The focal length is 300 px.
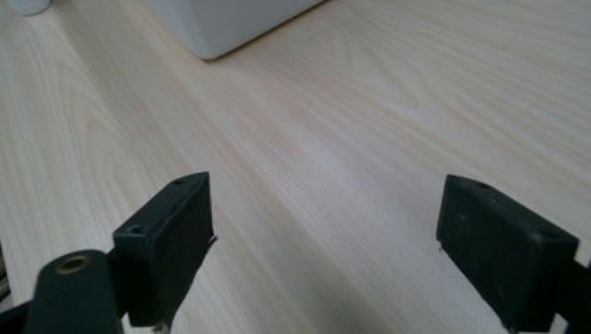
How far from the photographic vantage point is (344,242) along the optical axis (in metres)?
0.148

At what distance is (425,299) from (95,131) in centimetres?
22.4

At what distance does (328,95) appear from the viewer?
201 millimetres

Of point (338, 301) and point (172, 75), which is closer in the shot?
point (338, 301)

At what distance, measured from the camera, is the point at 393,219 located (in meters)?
0.152

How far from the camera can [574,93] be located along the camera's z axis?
181 mm

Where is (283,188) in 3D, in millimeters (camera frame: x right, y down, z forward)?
(-6, 11, 168)

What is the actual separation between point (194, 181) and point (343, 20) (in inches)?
8.11

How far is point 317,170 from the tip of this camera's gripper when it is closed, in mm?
60

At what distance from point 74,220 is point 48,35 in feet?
0.687

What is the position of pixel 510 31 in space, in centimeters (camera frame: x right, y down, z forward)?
(15.5, -9.8, 21.4)

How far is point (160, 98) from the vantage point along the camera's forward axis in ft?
0.710

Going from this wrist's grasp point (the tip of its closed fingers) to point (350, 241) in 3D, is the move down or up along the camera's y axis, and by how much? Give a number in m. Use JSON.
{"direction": "down", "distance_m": 0.028}

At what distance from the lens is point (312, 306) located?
13.5 cm

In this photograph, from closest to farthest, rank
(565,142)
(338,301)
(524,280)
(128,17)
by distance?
(524,280) < (338,301) < (565,142) < (128,17)

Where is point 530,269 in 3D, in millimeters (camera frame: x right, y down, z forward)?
(50, 22, 64)

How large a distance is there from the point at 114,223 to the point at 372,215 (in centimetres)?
14.1

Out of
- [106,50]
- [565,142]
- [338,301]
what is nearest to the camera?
[338,301]

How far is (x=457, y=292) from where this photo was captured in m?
0.132

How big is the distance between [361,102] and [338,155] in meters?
0.043

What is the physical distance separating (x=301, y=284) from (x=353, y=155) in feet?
0.251

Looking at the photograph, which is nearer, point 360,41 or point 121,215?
point 121,215

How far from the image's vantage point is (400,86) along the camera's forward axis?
0.198 meters

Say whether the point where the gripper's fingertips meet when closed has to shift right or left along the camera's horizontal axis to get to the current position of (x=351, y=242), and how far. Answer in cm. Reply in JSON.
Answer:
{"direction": "right", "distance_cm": 1.9}

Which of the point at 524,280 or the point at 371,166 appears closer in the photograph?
the point at 524,280

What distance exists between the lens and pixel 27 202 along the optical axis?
0.599ft

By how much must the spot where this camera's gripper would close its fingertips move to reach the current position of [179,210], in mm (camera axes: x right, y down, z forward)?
(-38, 2, -37)
